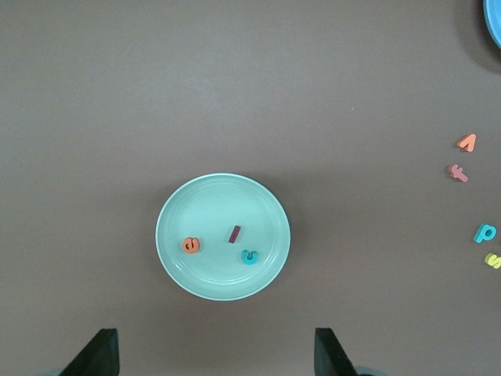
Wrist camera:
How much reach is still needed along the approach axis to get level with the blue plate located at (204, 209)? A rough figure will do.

Along where the gripper points, the separation between its tips and the blue plate located at (204, 209) is 34 cm.

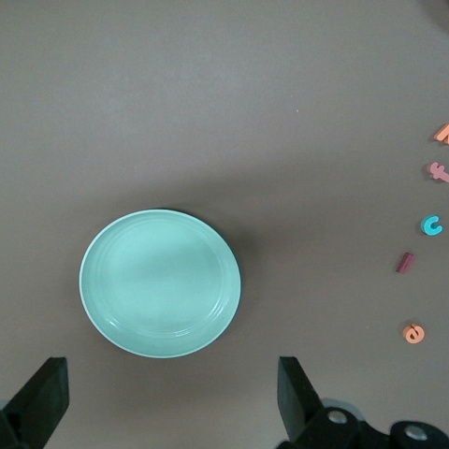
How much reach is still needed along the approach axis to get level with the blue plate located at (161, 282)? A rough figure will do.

Along where the gripper points, the separation between its tips and the blue plate located at (161, 282) is 30 cm.

